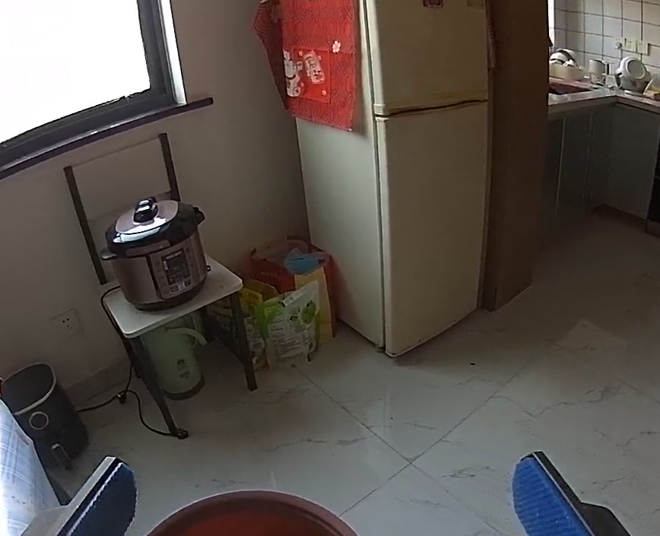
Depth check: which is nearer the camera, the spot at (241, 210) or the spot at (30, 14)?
the spot at (30, 14)
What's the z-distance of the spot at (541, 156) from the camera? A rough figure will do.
6 feet
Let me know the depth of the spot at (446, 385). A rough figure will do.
5 feet
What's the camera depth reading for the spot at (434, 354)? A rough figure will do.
5 feet
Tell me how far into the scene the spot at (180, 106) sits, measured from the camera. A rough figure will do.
5 feet
